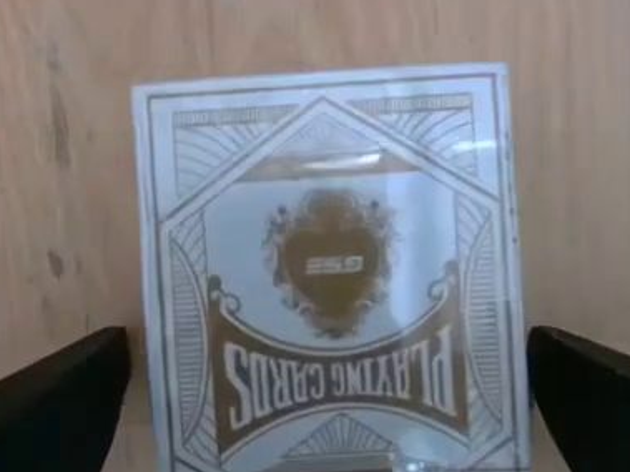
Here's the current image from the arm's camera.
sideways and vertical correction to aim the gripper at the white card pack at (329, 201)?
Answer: Right by 0.001 metres; up by 0.026 metres.
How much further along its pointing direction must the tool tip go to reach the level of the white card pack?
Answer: 0.017 metres.
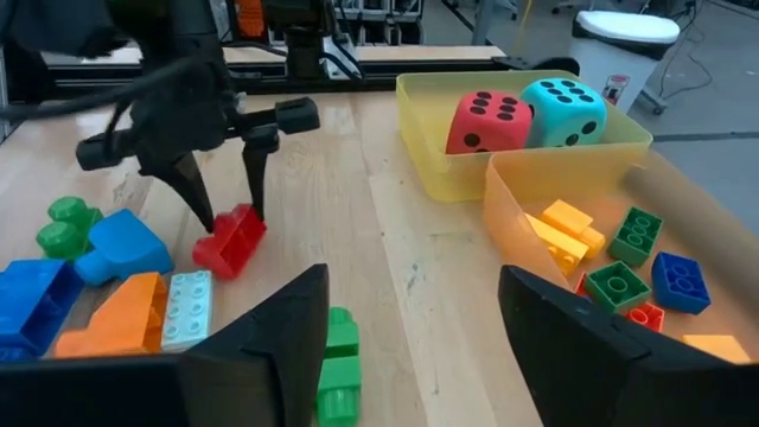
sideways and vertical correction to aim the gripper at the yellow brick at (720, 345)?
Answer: Right by 0.231 metres; down by 0.127 metres.
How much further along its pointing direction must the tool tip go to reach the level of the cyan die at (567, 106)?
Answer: 0.338 metres.
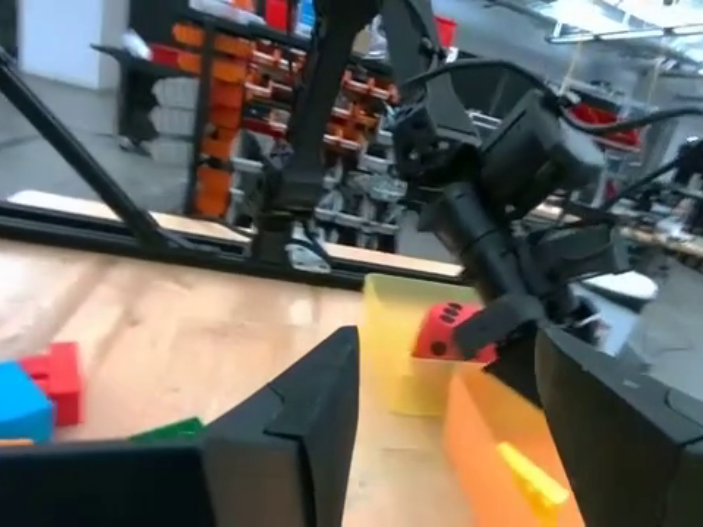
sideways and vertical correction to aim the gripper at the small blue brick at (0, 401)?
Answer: Left by 0.270 metres; down by 0.130 metres.
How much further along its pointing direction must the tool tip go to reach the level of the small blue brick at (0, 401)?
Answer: 0.153 metres.
